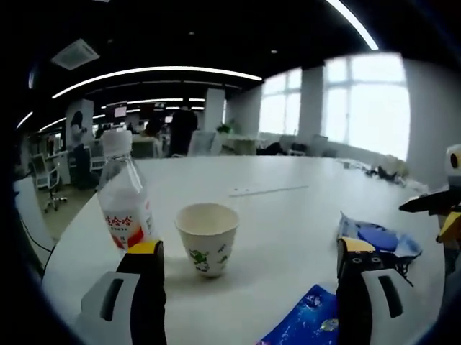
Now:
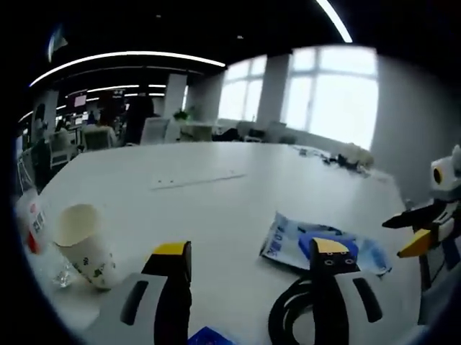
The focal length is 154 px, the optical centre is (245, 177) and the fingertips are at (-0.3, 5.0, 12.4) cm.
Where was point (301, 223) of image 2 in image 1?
[357, 221]
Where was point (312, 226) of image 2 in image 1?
[365, 223]
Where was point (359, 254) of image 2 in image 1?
[398, 244]
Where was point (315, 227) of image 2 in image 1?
[367, 224]
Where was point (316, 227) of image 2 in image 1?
[367, 224]
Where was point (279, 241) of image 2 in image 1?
[346, 232]
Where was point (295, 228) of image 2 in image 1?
[354, 224]
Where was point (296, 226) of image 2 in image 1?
[354, 223]
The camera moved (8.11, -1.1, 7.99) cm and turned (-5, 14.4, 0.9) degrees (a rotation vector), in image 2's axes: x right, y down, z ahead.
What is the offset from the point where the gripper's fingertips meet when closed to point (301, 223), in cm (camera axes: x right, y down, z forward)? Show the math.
Same point in image 1: (357, 221)
Lens distortion: too large to triangulate
Depth by eye ≈ 25.5 cm
Right of the camera ≈ 10.0 cm
Down from the camera ≈ 8.3 cm
Offset = (right, down, depth) − fingertips = (10.0, 8.3, 25.5) − (-0.3, 5.0, 12.4) = (10.3, 3.3, 13.1) cm
Between the fingers? no
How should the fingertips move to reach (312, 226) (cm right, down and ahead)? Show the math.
Same point in image 1: (365, 223)
Lens distortion: too large to triangulate
Depth by eye ≈ 25.0 cm
Right of the camera ≈ 12.0 cm
Down from the camera ≈ 8.9 cm
Offset = (right, down, depth) − fingertips = (12.0, 8.9, 25.0) − (-0.3, 5.0, 12.4) = (12.3, 3.9, 12.6) cm
Between the fingers? no
